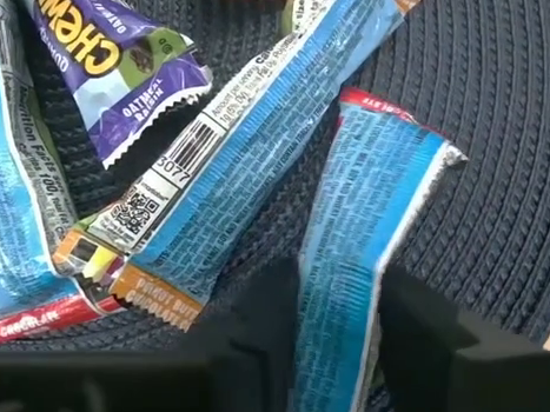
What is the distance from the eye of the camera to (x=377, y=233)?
0.090 m

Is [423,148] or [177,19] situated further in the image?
[177,19]

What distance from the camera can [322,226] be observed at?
0.094m

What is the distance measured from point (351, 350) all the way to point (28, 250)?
0.279 feet

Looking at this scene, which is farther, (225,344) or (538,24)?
(538,24)

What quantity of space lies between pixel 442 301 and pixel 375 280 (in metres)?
0.018

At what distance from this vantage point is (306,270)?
0.093 m

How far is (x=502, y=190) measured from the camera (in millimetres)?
113

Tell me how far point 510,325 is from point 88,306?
0.392 ft

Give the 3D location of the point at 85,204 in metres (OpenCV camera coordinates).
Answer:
(-0.059, -0.001, 0.122)

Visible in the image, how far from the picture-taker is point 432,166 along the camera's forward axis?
0.302 feet

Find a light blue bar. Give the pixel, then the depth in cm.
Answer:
(352, 247), 9.0 cm

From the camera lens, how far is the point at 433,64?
12.3 centimetres

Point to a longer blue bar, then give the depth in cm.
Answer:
(258, 170), 11.0 cm

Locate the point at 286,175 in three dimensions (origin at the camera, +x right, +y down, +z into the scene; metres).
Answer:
(0.004, -0.009, 0.120)

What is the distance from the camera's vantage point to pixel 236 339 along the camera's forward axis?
6.2cm

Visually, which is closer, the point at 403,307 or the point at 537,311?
the point at 403,307

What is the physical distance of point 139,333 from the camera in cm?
11.5

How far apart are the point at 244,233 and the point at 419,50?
83 mm
